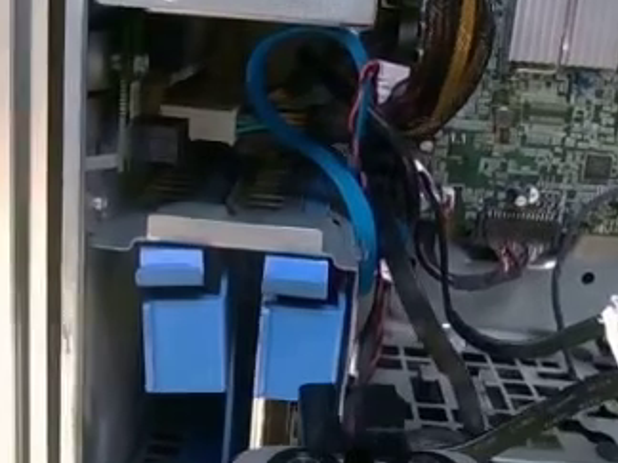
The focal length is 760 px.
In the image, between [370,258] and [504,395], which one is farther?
[504,395]

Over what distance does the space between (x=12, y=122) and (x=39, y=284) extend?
0.08 meters

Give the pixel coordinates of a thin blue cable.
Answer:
(336,170)

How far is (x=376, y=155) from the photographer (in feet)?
0.82

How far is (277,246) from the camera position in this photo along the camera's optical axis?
189mm

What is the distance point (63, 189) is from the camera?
17.1 centimetres

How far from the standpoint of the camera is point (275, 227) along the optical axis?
187 mm

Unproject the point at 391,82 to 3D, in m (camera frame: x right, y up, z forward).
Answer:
(0.029, 0.053, 0.267)

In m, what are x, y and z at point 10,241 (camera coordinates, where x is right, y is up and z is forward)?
(-0.142, -0.004, 0.353)

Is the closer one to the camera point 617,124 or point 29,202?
point 617,124

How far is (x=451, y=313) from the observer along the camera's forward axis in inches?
13.26

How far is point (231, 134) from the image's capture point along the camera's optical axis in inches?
9.21

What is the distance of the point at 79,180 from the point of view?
0.562 ft

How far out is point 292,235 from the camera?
0.19m

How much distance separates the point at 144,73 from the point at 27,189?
17.4 centimetres

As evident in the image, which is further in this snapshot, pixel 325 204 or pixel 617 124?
pixel 617 124

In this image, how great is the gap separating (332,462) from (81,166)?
9.4cm

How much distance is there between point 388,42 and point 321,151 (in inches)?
2.91
